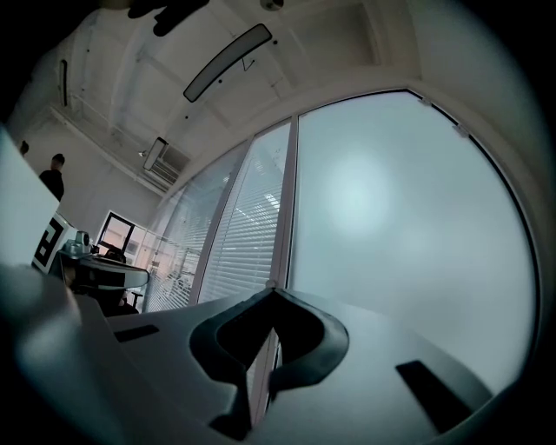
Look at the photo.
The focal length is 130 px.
point <234, 254> depth (from camera) = 0.536 m
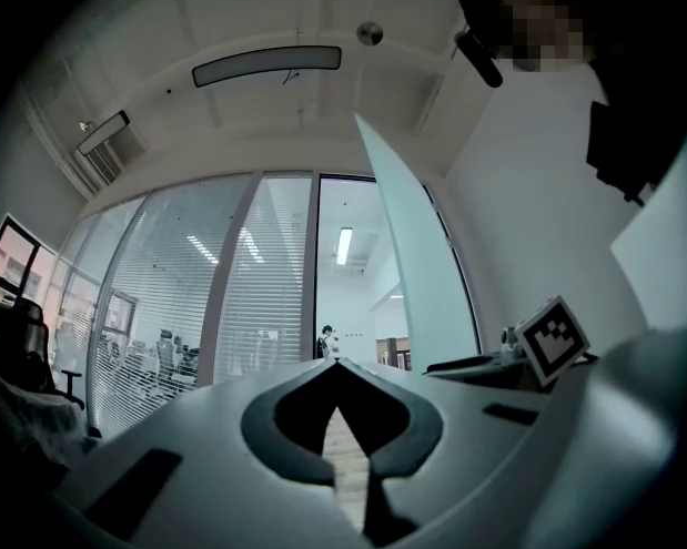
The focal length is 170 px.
the doorway at <345, 281> depth (from camera) = 4.085 m
